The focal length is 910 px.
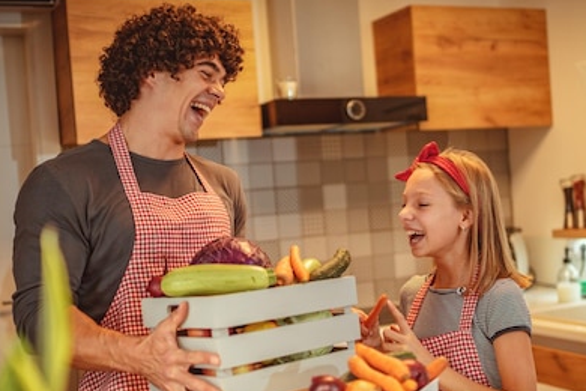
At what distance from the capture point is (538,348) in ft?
10.0

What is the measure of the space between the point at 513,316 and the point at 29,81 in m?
2.26

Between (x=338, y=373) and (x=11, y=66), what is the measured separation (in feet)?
7.88

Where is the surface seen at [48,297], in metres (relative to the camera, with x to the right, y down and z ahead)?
(-0.20, 0.08, 0.74)

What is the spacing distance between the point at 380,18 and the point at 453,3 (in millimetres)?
425

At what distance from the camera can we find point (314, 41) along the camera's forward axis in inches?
138

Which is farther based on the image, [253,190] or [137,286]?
[253,190]

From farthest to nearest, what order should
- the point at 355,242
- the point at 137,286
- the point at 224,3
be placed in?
the point at 355,242 → the point at 224,3 → the point at 137,286

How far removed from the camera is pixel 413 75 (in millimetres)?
3559

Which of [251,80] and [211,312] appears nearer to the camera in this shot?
[211,312]

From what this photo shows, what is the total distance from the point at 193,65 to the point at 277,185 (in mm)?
1904

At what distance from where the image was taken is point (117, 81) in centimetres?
193

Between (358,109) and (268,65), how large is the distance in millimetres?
534

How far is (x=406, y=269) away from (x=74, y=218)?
242 centimetres

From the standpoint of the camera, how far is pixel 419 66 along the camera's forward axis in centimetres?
355

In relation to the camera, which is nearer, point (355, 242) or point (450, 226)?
point (450, 226)

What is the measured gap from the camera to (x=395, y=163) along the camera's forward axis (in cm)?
398

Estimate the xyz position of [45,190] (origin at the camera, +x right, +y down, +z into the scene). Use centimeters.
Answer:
(-46, -1, 172)

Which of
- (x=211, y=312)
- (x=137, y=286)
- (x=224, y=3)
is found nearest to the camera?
(x=211, y=312)

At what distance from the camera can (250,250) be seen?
146 cm

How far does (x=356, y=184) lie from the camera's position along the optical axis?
390 centimetres

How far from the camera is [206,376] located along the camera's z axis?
1382 mm

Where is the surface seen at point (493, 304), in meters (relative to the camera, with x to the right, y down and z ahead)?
(0.40, 0.22, 1.79)
